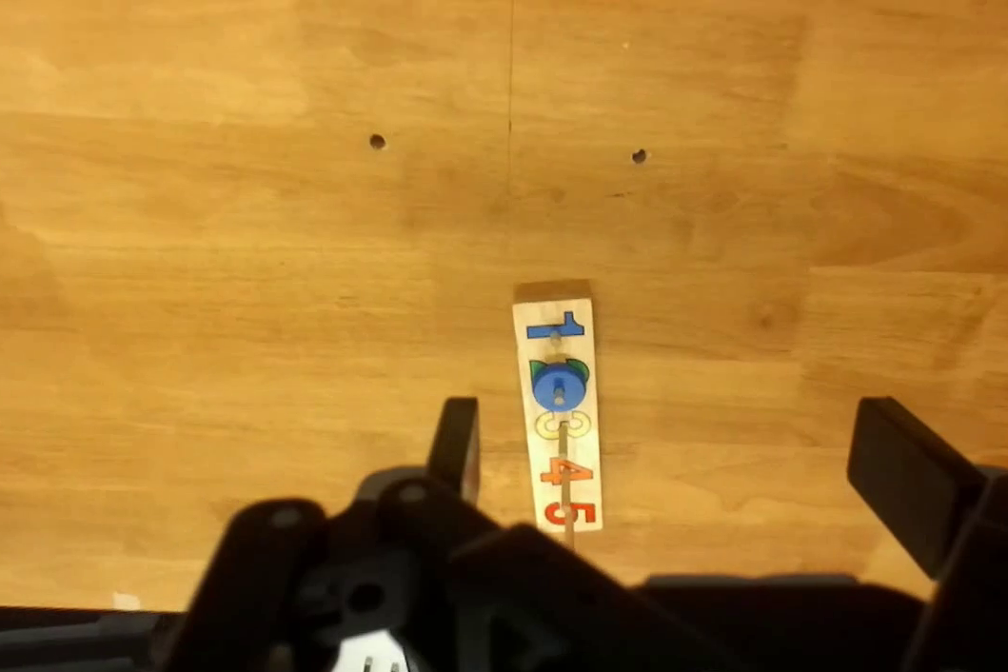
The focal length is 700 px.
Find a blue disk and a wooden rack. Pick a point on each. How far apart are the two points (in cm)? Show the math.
Blue disk: at (559, 386), depth ≈ 49.4 cm
Wooden rack: at (547, 448), depth ≈ 53.4 cm
Gap across the image ≈ 5.0 cm
Depth gap = 53.4 − 49.4 = 4.0 cm
Total distance = √(gap across the image² + depth gap²) = √(5.0² + 4.0²) = 6.4 cm
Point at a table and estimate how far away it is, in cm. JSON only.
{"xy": [219, 285], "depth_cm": 47.9}
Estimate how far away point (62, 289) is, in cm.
48.6
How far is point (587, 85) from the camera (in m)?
0.41
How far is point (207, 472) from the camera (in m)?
0.57
